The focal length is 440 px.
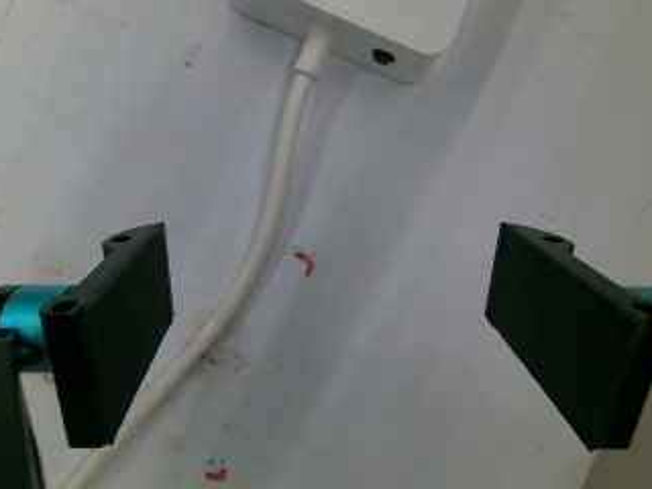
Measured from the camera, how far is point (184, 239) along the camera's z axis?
17.8cm

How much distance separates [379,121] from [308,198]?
0.140ft

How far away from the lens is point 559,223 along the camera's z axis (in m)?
0.190

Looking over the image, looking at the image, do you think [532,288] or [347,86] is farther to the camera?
[347,86]

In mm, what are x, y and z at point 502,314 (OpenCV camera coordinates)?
(44, 18, 115)

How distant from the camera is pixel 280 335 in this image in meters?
0.183

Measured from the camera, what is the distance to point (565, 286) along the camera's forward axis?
0.285ft

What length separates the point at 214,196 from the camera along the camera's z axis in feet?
0.584

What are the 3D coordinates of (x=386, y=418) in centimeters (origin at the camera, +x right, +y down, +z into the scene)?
(2.5, 7.3, 18.8)

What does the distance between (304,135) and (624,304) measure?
0.131m

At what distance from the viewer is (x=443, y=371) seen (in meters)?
0.189

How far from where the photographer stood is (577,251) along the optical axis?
192 mm

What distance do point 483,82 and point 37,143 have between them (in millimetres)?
184

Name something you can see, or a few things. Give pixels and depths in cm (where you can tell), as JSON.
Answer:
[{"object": "white cable", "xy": [261, 239]}, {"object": "strip", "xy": [359, 31], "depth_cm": 15.4}]

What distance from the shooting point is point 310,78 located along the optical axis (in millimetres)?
165

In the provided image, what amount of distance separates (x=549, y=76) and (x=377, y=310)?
0.389ft

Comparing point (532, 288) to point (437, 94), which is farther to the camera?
point (437, 94)
